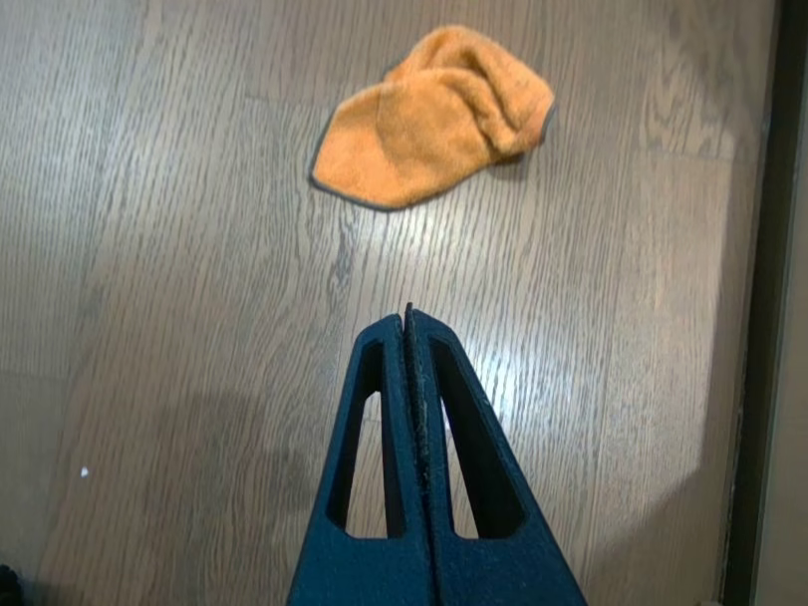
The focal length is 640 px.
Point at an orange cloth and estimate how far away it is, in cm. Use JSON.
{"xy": [454, 113], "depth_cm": 58.8}
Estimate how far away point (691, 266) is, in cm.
60.9
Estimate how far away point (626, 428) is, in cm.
59.4
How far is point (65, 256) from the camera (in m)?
0.61
